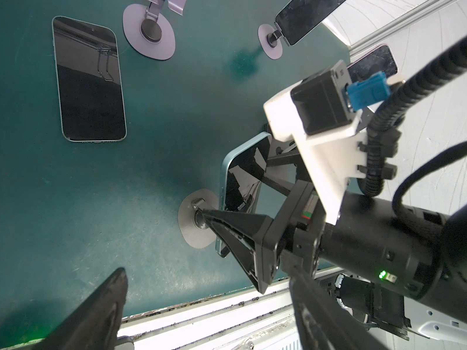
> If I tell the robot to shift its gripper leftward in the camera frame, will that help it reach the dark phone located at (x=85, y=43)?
yes
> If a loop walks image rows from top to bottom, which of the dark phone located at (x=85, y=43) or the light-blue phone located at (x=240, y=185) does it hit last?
the light-blue phone
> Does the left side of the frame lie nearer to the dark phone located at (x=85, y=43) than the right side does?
yes
